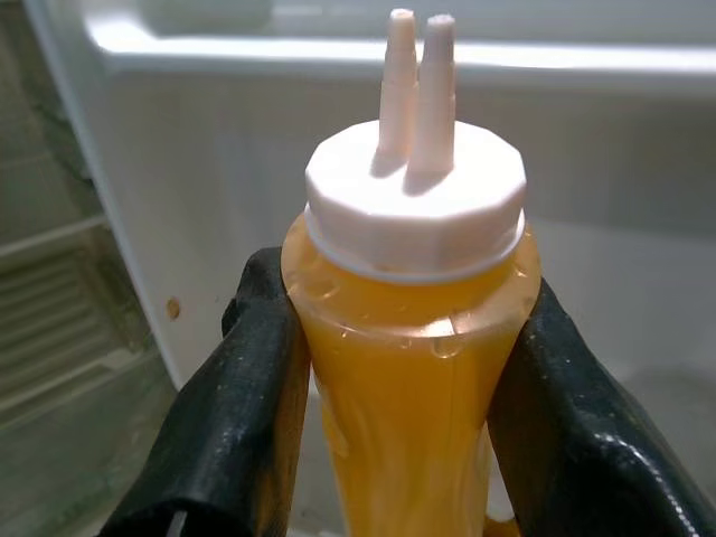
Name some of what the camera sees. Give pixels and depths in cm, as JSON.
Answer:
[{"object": "bottle", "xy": [411, 368], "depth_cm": 6.5}]

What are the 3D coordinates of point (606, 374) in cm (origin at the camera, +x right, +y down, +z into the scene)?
(3.5, 1.5, 6.1)

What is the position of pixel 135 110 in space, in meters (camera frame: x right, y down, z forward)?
(-0.108, -0.075, 0.215)

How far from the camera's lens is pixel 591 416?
56mm

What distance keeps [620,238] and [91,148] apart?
254 millimetres

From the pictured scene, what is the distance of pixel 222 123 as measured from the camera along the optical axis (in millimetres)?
248

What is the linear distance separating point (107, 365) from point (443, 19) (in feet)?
1.752

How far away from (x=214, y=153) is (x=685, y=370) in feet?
0.934

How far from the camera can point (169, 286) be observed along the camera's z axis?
0.270 meters

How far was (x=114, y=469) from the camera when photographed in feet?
1.882

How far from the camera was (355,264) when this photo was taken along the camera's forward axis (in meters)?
0.064

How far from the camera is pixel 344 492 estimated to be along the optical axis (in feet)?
0.326

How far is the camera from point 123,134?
0.709ft

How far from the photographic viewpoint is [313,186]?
2.60 inches

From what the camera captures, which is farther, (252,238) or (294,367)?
(252,238)

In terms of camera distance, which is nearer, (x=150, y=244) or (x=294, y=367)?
(x=294, y=367)

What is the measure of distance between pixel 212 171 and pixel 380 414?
225 mm

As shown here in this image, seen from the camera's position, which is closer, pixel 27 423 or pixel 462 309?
pixel 462 309
